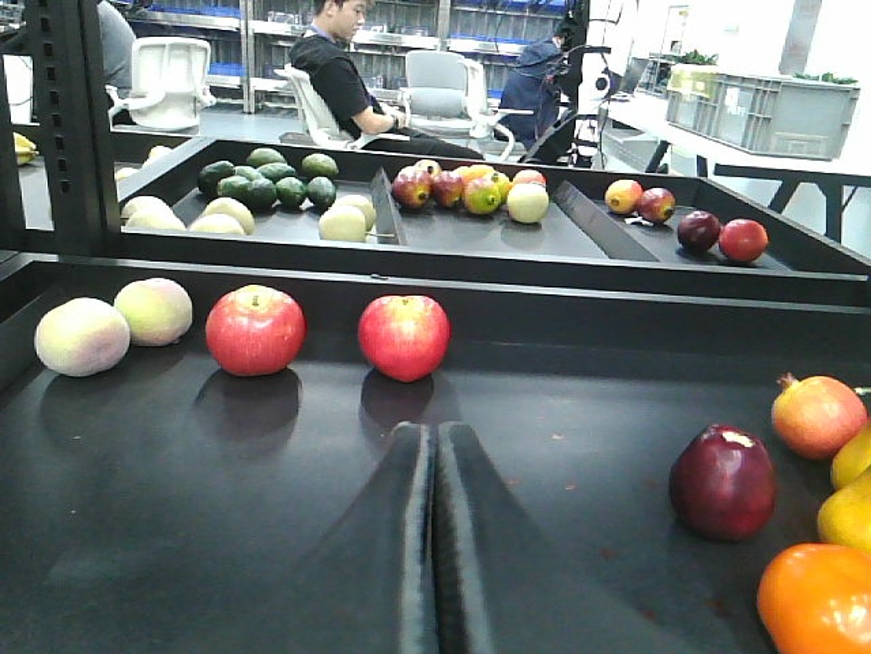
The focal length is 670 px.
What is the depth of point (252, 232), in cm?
108.2
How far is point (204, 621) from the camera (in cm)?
42.7
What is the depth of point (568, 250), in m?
1.250
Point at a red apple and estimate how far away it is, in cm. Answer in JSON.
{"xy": [255, 326], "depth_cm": 67.7}
